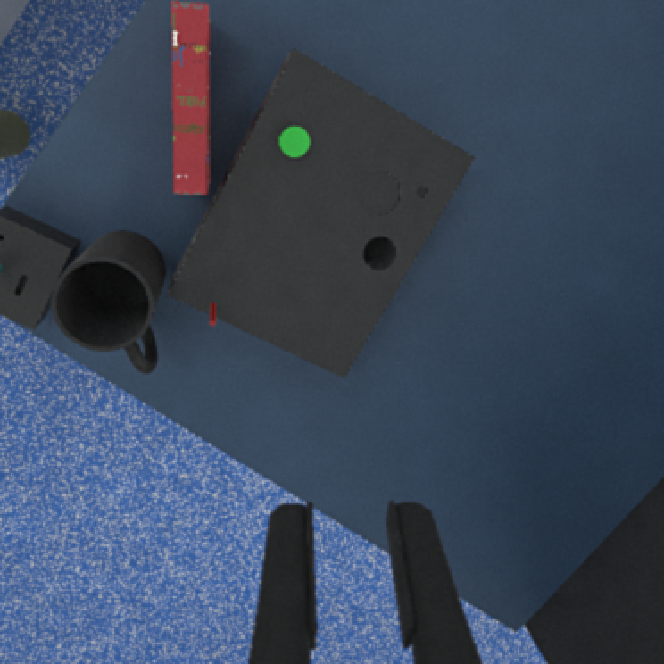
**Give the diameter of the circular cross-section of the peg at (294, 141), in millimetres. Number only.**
21

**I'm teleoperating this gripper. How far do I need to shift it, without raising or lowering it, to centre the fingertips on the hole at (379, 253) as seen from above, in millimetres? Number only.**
103

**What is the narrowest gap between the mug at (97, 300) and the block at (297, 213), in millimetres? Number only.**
5

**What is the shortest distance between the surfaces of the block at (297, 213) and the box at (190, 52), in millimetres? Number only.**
8

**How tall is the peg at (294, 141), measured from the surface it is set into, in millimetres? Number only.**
6

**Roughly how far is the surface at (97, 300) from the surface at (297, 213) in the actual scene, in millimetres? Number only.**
176

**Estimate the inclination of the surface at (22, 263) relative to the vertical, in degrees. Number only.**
90

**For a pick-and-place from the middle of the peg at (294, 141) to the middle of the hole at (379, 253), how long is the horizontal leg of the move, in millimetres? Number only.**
106

